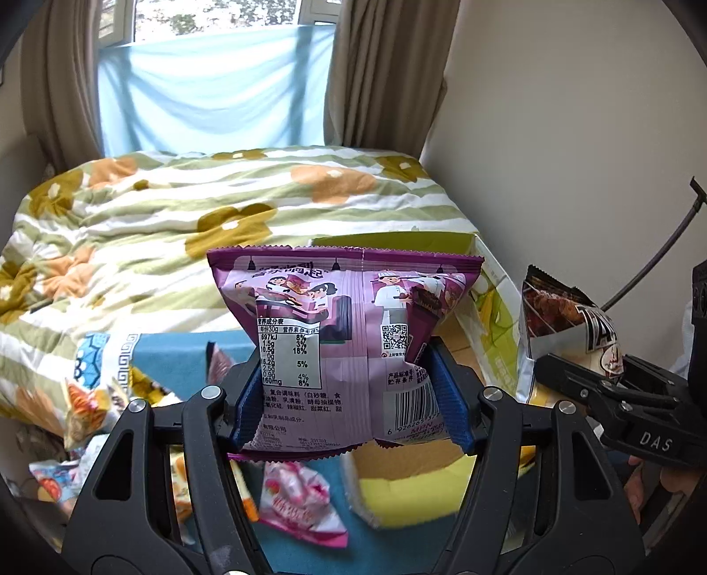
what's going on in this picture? a black gripper is holding up a snack bag over a blue surface with more snack packs and an open box, with a bed and a window behind.
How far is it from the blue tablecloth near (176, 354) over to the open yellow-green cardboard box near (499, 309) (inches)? ~18.3 inches
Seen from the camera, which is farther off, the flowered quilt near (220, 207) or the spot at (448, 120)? The spot at (448, 120)
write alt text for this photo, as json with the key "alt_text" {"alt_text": "a gripper holding a packaged snack in a bedroom, with other snack packs and an open box below"}
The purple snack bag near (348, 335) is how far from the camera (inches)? ~3.7 inches
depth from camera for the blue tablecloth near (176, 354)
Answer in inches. ~12.6 inches
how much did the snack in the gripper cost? can't tell the price from the photo.
